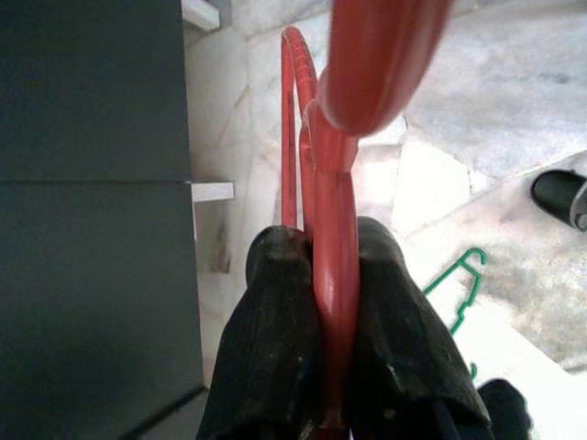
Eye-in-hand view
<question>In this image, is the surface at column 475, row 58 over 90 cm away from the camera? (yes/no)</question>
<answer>No.</answer>
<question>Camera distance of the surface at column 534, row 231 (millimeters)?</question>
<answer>Its depth is about 599 mm.</answer>
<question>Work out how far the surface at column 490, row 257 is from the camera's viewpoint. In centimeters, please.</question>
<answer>About 63.3 cm.</answer>
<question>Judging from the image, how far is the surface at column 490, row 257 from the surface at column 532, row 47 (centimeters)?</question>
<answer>They're about 33.9 cm apart.</answer>
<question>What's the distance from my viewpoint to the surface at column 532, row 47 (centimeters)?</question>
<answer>I'd say 57.8 cm.</answer>
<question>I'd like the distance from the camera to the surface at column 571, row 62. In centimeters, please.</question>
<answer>Close to 55.6 cm.</answer>
